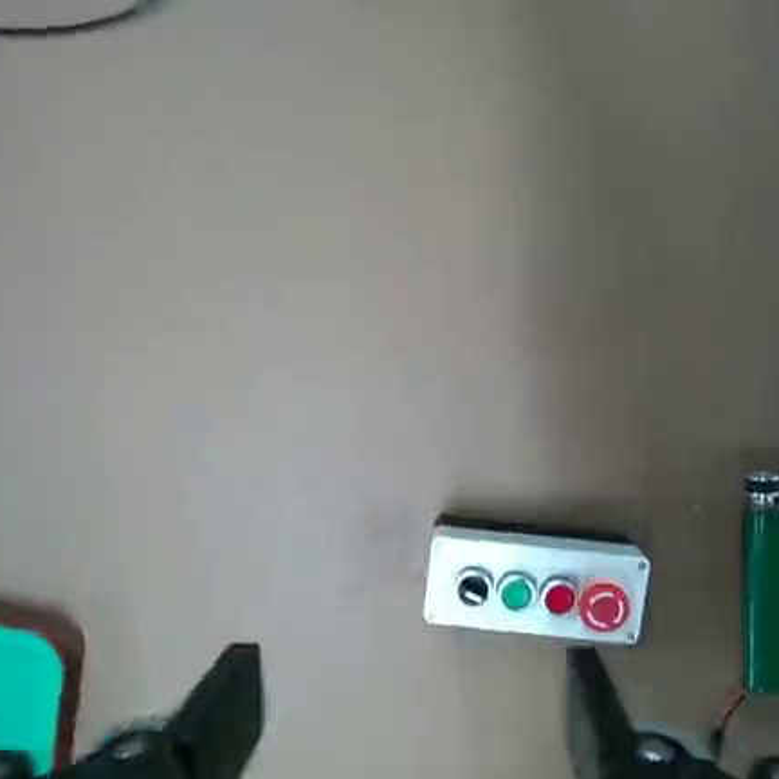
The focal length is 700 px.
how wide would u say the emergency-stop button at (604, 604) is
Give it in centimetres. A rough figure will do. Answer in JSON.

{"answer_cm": 4}

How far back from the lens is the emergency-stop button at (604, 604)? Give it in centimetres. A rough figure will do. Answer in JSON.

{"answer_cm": 53}

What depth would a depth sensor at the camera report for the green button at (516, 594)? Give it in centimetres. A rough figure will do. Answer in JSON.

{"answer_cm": 53}

